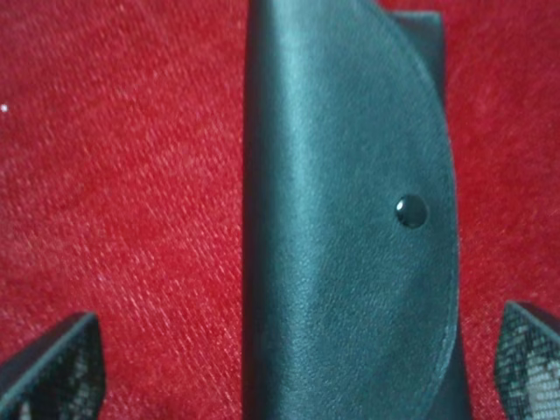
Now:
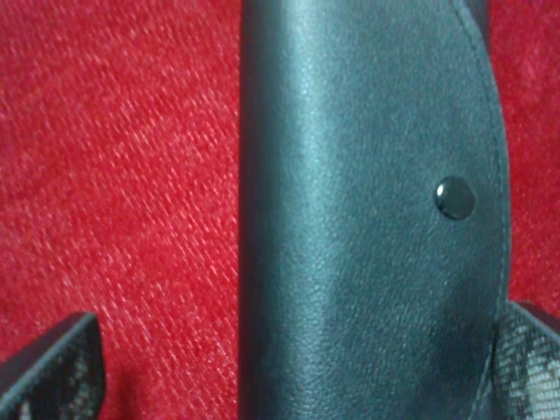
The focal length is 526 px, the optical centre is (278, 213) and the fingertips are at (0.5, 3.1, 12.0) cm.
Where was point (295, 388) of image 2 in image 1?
[286, 356]
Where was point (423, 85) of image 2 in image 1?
[388, 123]
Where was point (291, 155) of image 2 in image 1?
[284, 178]
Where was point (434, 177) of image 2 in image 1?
[395, 194]
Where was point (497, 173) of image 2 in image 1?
[446, 192]
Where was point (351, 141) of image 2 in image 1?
[330, 166]
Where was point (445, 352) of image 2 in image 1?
[405, 331]
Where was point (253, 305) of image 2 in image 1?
[253, 295]
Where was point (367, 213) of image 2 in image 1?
[343, 223]
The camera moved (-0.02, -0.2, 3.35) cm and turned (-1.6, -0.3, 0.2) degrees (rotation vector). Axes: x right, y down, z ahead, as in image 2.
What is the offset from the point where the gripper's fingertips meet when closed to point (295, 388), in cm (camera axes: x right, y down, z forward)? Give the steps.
Match in image 1: (286, 356)
Lens distortion: small
Without the rotation = (286, 356) rotated by (1.6, 0.3, -0.2) degrees = (289, 340)
Parallax in y = 340 − 388 = -48 px
Pixels from centre = 340 − 213 = 127 px
Depth = (focal length × move down − pixels from centre × move ahead) / parallax = (526 × (-0.2) − 127 × 3.35) / (-48) = (-105.2 − 425.45) / (-48) = -530.65 / (-48) = 11.1 cm
Right of the camera = (x − centre x) × depth / focal length = (295 − 278) × 11.1 / 526 = 0.4 cm
Down from the camera = (y − centre y) × depth / focal length = (388 − 213) × 11.1 / 526 = 3.7 cm
Offset = (right, down, depth) − fingertips = (0.4, 3.7, 11.1) − (0.5, 3.1, 12.0) = (-0.1, 0.6, -0.9) cm
Between the fingers? yes
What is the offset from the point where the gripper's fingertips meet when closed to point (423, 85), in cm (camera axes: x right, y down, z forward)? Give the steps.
Match in image 1: (388, 123)
Lens distortion: small
Without the rotation = (388, 123) rotated by (1.6, 0.3, -0.2) degrees = (391, 107)
Parallax in x = 391 − 423 = -32 px
Pixels from centre = 391 − 278 = 113 px
Depth = (focal length × move right − pixels from centre × move ahead) / parallax = (526 × (-0.02) − 113 × 3.35) / (-32) = (-10.52 − 378.55) / (-32) = -389.07 / (-32) = 12.2 cm
Right of the camera = (x − centre x) × depth / focal length = (423 − 278) × 12.2 / 526 = 3.4 cm
Down from the camera = (y − centre y) × depth / focal length = (85 − 213) × 12.2 / 526 = -3.0 cm
Offset = (right, down, depth) − fingertips = (3.4, -3.0, 12.2) − (0.5, 3.1, 12.0) = (2.9, -6.1, 0.2) cm
Between the fingers? no
